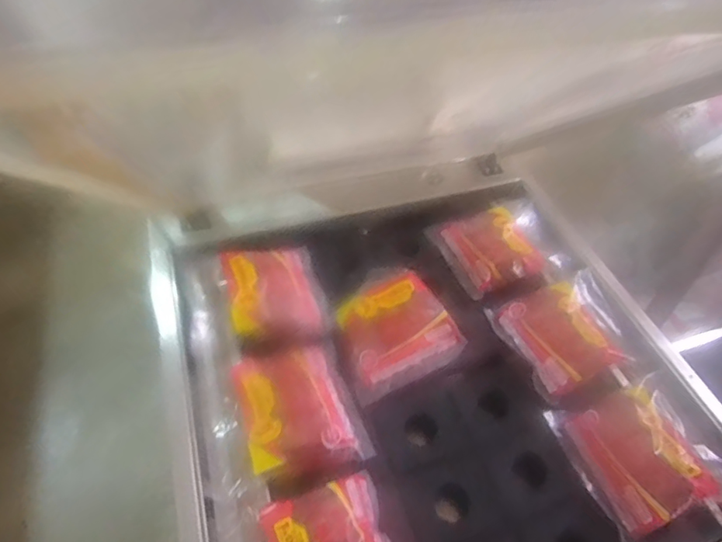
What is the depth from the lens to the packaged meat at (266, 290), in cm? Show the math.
Edge pixels: (225, 295), (323, 295)
Actual size parallel to the image plane: about 11.9 cm
Size in the image = 323 - 225 = 98 px
Focal length: about 510 px
Depth = focal length * actual size / size in the image = 510 * 11.9 / 98 = 61.9 cm
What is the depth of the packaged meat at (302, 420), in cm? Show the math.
Edge pixels: (285, 349), (315, 471)
Actual size parallel to the image plane: about 13.3 cm
Size in the image = sqrt((315 - 285)^2 + (471 - 349)^2) = 126 px
Depth = focal length * actual size / size in the image = 510 * 13.3 / 126 = 53.8 cm
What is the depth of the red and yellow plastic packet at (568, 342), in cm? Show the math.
Edge pixels: (524, 295), (583, 390)
Actual size parallel to the image plane: about 13.8 cm
Size in the image = sqrt((583 - 524)^2 + (390 - 295)^2) = 112 px
Depth = focal length * actual size / size in the image = 510 * 13.8 / 112 = 62.8 cm
